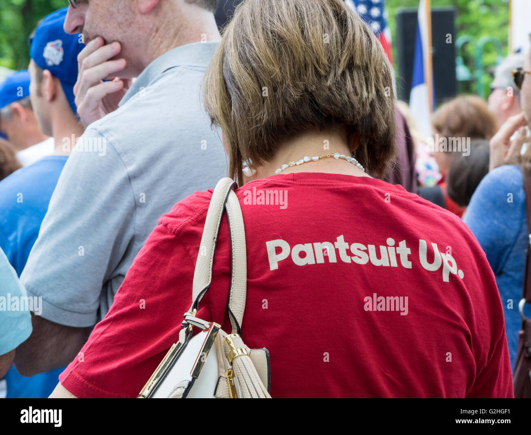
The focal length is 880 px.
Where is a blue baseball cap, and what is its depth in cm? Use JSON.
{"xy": [57, 52], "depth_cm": 203.0}
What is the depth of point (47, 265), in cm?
154.1
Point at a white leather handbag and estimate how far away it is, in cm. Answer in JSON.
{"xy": [211, 343], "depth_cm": 114.8}
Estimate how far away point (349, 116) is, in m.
1.280
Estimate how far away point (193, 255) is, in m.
1.186
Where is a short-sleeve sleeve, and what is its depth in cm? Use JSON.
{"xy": [82, 235], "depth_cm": 152.7}
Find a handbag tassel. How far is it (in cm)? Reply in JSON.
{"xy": [248, 379], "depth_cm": 114.0}
